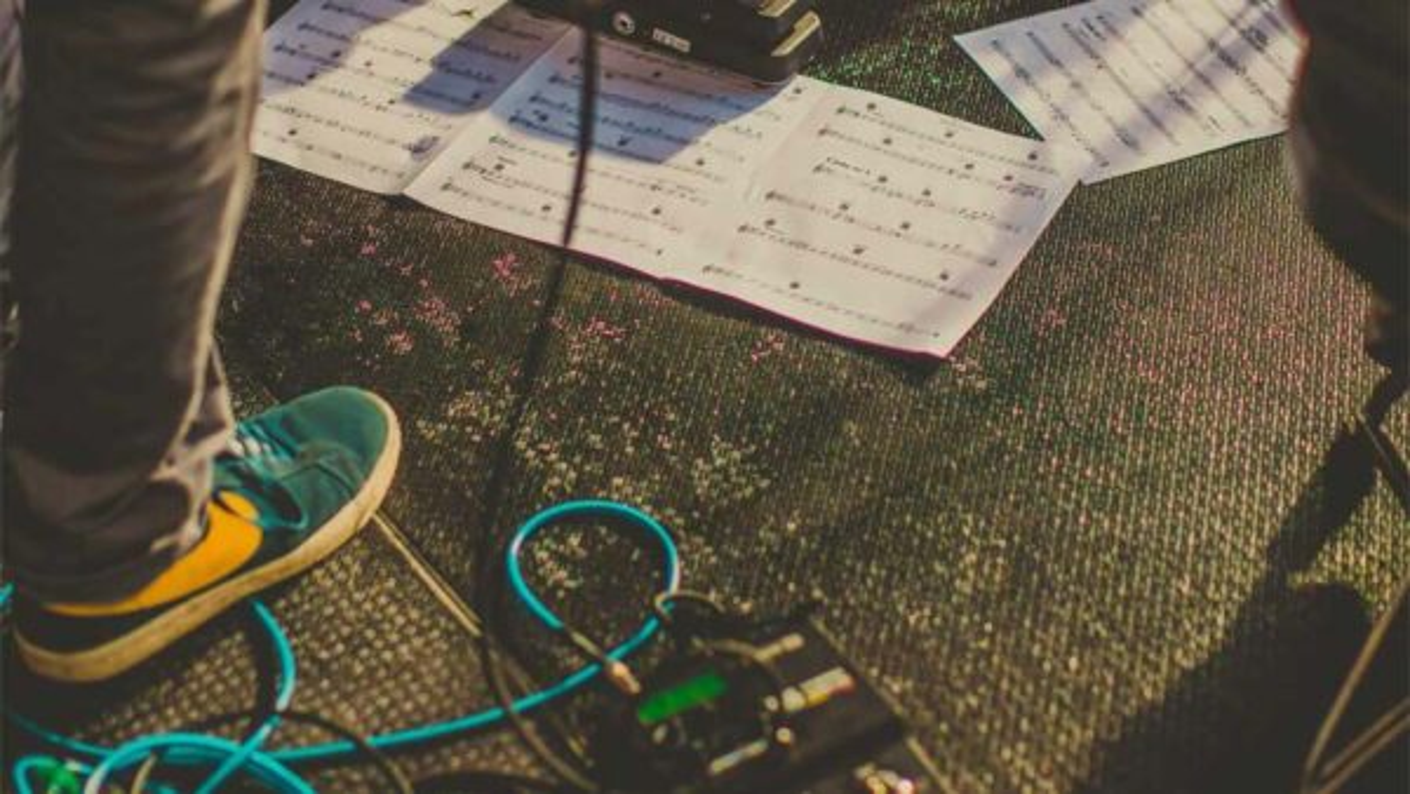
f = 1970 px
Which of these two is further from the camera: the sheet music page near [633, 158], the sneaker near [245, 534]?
the sheet music page
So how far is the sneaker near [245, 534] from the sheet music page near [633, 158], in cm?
40.2 centimetres
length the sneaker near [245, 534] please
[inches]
9.4 inches
